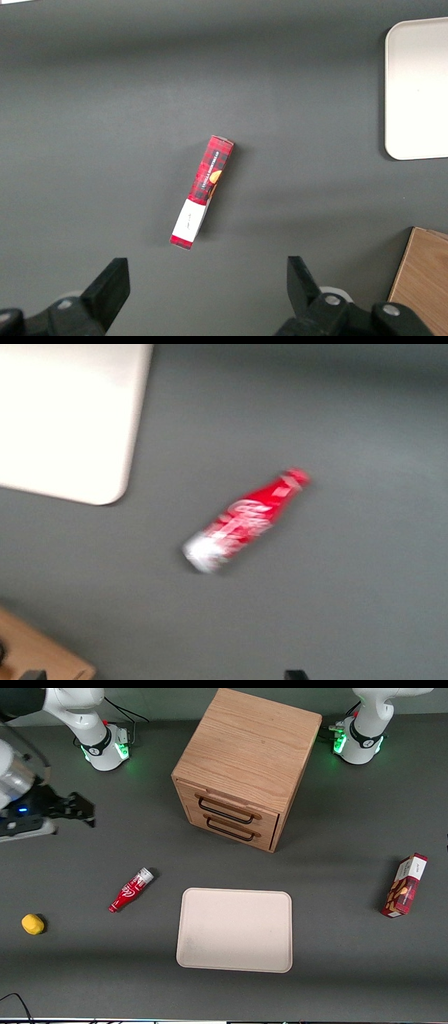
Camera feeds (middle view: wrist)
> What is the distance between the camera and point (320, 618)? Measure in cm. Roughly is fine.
~60 centimetres
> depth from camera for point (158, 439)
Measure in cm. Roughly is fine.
~59 centimetres
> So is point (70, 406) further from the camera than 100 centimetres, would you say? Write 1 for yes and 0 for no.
0
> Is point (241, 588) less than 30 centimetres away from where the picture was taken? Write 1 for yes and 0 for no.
0
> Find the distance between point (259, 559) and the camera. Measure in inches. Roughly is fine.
~24 inches
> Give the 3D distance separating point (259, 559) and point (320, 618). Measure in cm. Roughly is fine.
~13 centimetres
